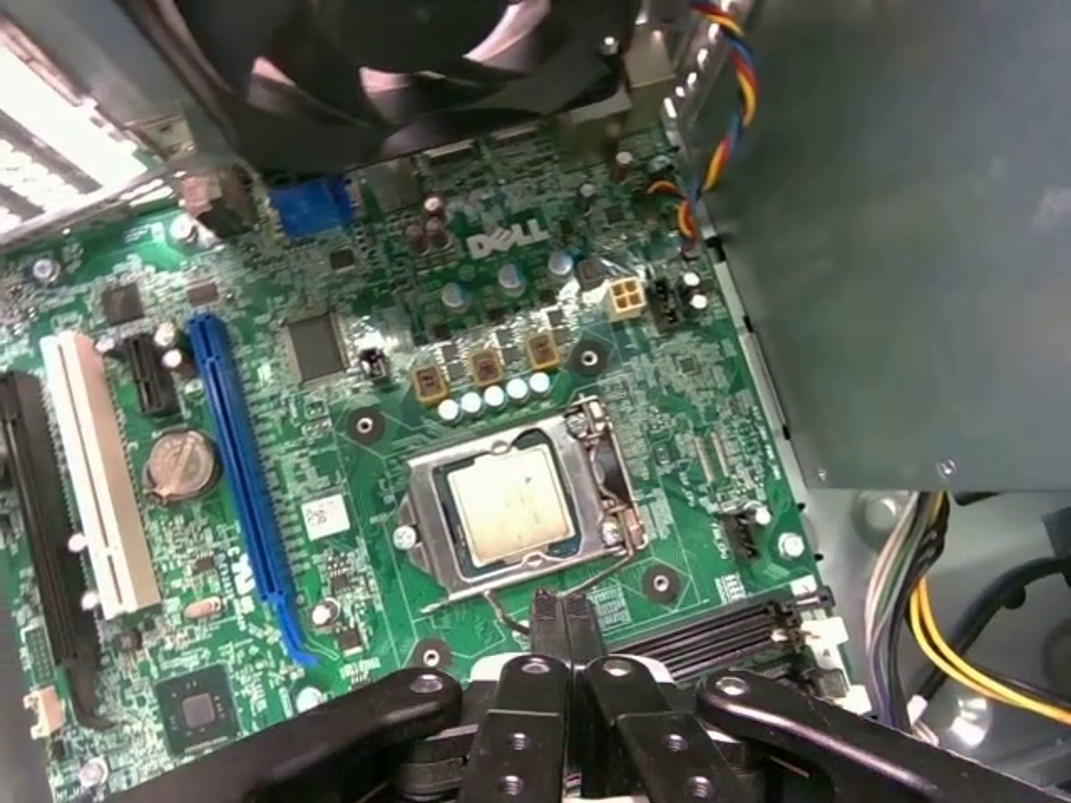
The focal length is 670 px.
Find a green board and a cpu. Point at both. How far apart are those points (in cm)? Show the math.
Green board: at (382, 576), depth ≈ 20.8 cm
Cpu: at (511, 507), depth ≈ 20.4 cm
Gap across the image ≈ 4.6 cm
Depth gap = 20.8 − 20.4 = 0.4 cm
Straight-line distance = √(gap across the image² + depth gap²) = √(4.6² + 0.4²) = 4.6 cm
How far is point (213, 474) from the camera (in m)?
0.20
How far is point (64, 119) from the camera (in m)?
0.17
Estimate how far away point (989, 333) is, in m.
0.12
